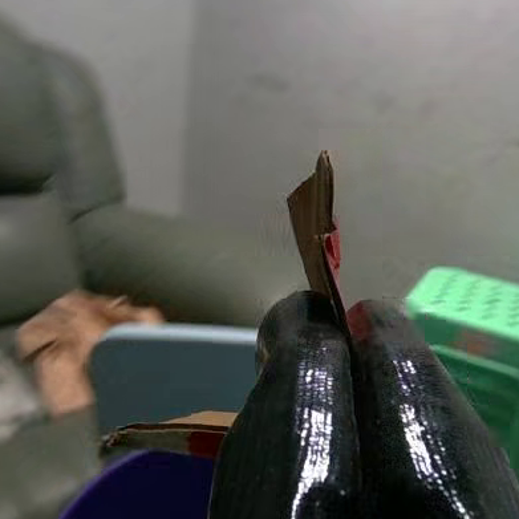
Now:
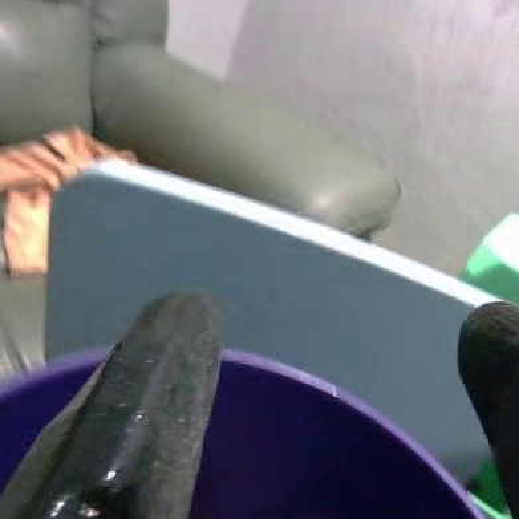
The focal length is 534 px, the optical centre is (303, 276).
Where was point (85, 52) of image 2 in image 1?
[65, 227]
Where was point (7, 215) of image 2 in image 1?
[38, 373]
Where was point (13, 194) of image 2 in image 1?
[41, 354]
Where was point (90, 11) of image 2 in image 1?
[62, 194]
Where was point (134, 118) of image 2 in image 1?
[116, 269]
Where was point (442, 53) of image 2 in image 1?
[349, 150]
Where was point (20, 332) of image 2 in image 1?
[72, 460]
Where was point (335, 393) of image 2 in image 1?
hidden
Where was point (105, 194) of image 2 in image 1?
[117, 351]
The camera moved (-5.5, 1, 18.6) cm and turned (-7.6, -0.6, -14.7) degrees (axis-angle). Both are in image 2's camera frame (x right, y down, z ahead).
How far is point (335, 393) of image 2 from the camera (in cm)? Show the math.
In image 1: hidden, so can't triangulate
Estimated depth ≈ 30.9 cm
